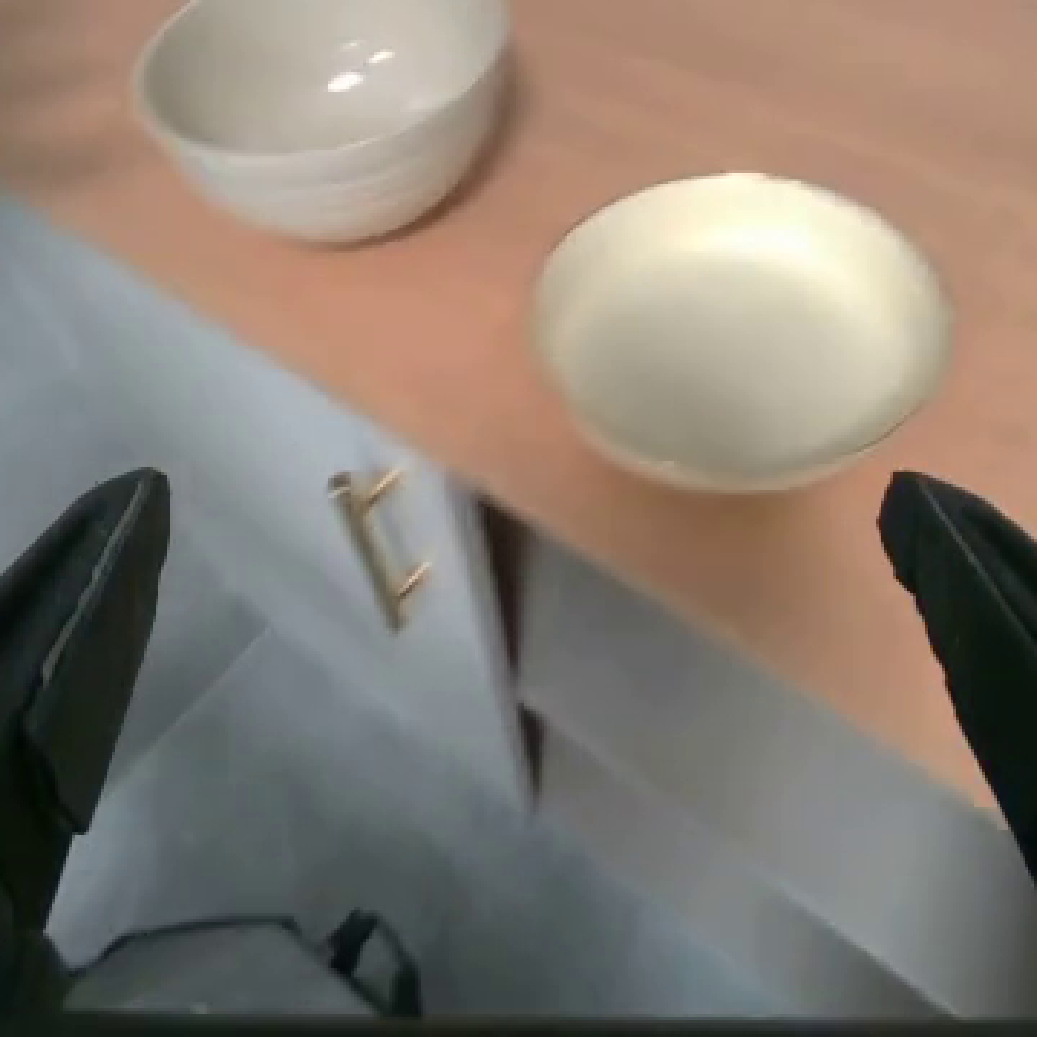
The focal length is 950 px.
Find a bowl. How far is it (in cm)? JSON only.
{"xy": [738, 306], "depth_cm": 37.1}
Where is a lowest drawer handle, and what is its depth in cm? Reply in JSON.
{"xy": [387, 586], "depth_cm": 56.1}
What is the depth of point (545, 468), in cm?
35.5
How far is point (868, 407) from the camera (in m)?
0.331
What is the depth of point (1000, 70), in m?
0.428
